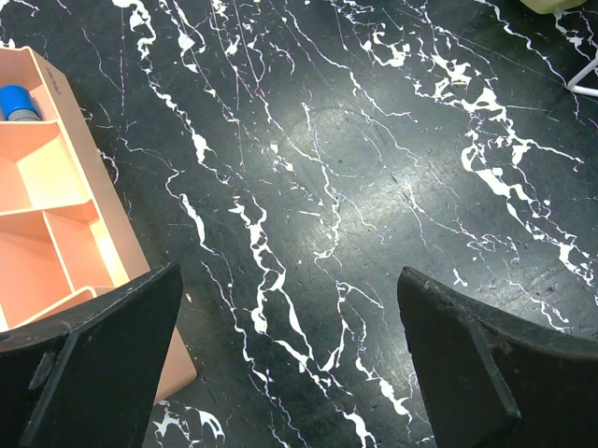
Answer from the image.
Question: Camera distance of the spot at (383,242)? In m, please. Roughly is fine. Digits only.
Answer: 0.29

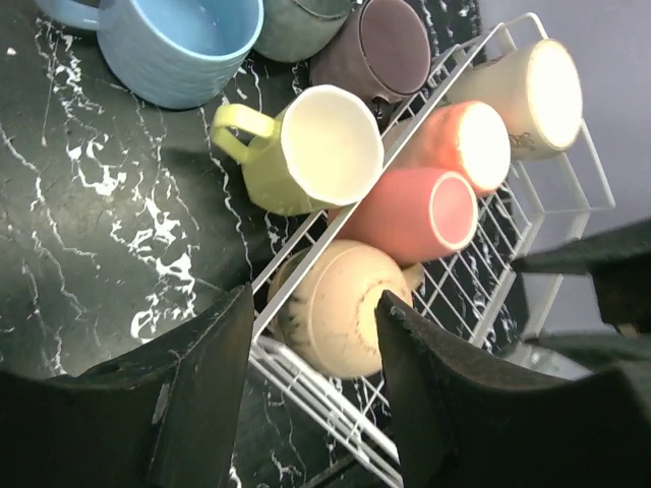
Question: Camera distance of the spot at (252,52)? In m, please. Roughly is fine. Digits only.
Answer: 0.36

